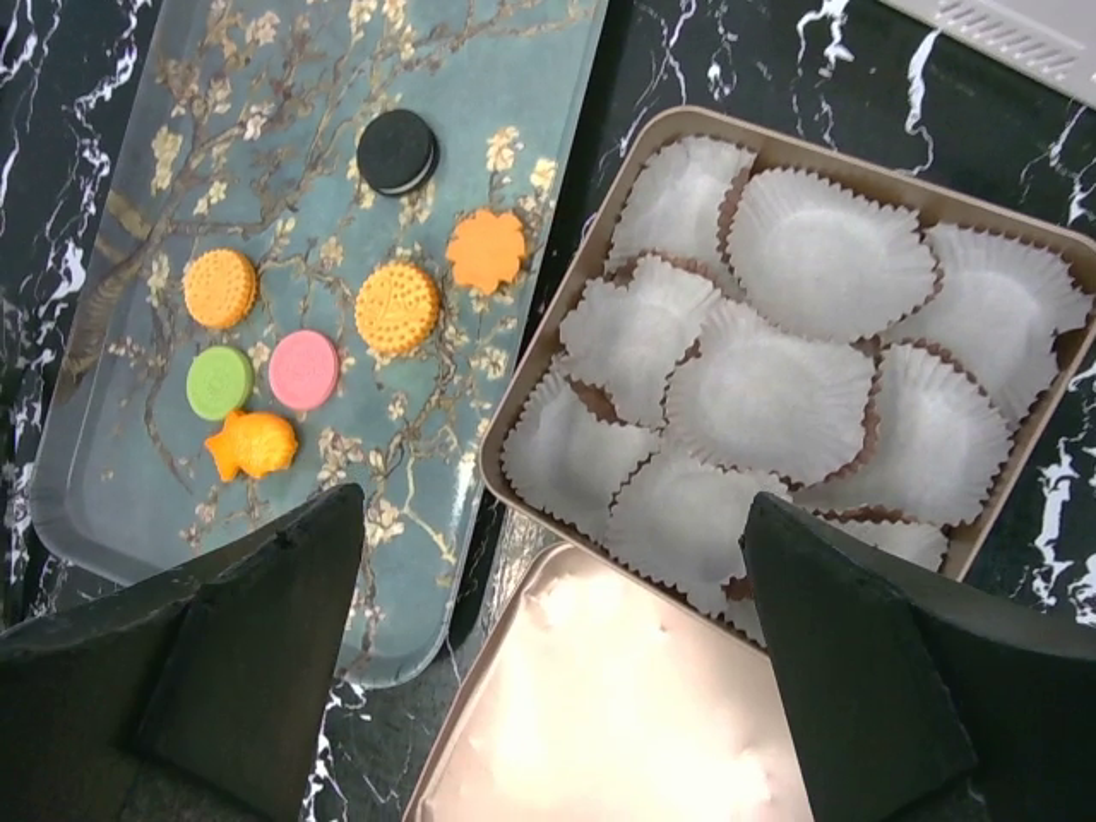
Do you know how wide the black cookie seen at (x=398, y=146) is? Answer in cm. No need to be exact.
4 centimeters
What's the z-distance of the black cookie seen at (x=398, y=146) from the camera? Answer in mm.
363 millimeters
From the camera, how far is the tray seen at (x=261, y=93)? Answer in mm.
415 millimeters
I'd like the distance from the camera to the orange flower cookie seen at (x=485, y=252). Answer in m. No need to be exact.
0.34 meters
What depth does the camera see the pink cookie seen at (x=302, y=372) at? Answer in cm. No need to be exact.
37 centimeters
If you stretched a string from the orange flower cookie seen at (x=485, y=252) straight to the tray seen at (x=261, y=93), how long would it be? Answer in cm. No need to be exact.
21 centimeters
